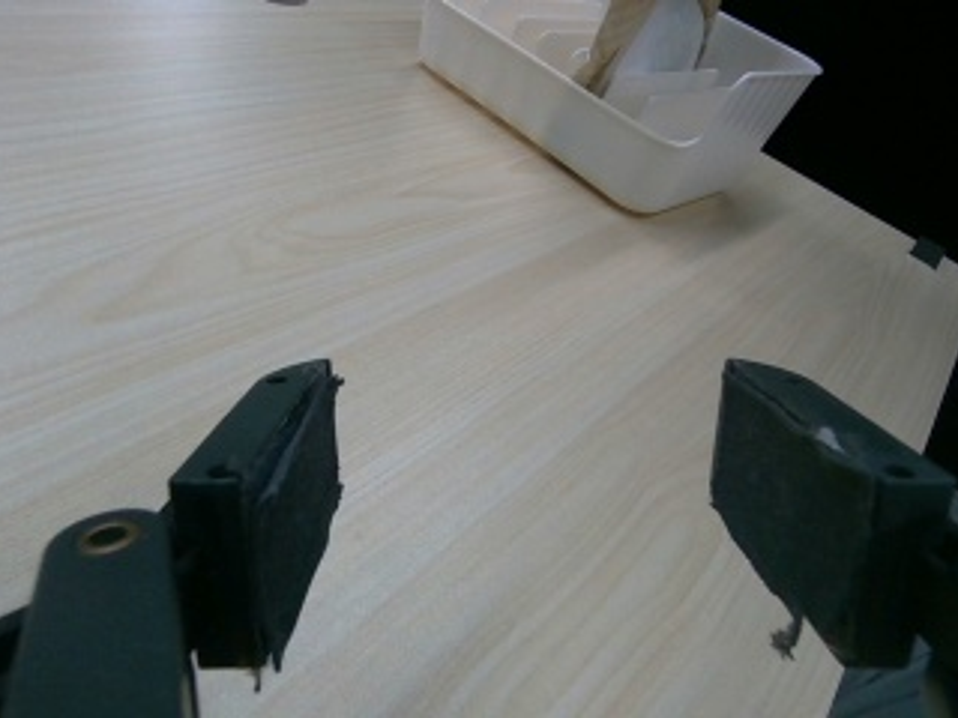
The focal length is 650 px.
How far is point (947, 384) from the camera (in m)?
0.357
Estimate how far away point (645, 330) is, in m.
0.303
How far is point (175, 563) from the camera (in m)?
0.063
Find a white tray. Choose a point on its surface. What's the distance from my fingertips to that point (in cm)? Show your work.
Where the fingertips would meet: pixel (531, 402), depth ≈ 11.4 cm
White tray: pixel (669, 148), depth ≈ 34.1 cm
Forward = object depth - fingertip depth = 34.1 - 11.4 = 22.7 cm
Right of the fingertips ≈ 9.2 cm
Down from the fingertips ≈ -11.9 cm
Distance = √(forward² + right² + down²) = √(22.7² + 9.2² + (-11.9)²) = 27.2 cm
